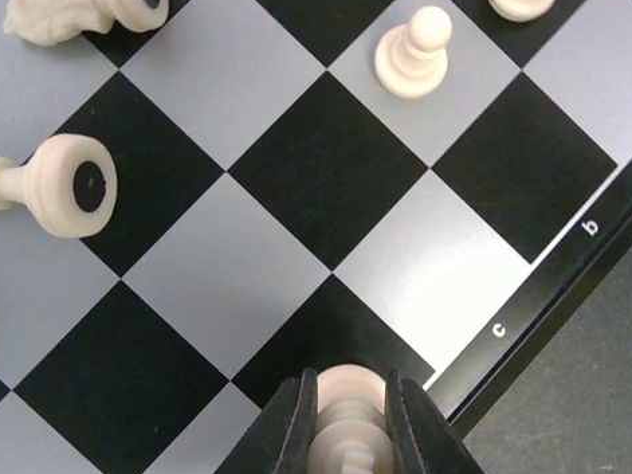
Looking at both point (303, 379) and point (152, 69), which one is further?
point (152, 69)

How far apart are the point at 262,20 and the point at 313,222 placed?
0.046m

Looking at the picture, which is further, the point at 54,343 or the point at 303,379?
the point at 54,343

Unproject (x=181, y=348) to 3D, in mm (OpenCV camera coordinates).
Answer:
(-28, 23, 113)

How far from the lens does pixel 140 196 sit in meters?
0.113

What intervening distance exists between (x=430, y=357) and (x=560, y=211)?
0.145ft

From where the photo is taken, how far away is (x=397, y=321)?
114mm

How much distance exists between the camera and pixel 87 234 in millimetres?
105

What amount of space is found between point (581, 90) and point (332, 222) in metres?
0.065

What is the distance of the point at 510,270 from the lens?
0.115m

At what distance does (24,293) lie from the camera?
0.370 ft

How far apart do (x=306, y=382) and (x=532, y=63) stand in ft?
0.282

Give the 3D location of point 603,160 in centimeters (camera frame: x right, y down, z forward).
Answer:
(6.6, -1.8, 11.6)

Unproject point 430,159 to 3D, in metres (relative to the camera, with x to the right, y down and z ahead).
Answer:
(0.025, -0.017, 0.115)

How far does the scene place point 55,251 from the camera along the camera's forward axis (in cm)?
11.3

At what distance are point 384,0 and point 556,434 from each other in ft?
0.374

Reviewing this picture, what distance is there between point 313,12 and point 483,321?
0.078 m

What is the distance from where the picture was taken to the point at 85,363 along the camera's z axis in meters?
0.113

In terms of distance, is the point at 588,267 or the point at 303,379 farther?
the point at 588,267

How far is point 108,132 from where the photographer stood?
114mm

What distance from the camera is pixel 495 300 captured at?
115 mm
